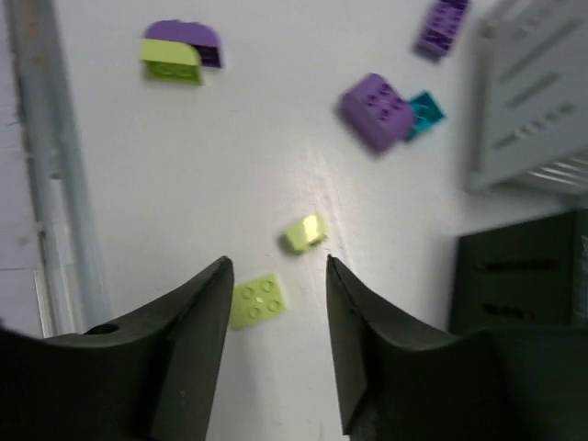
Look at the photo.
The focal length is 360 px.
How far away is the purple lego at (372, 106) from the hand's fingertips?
20.0 centimeters
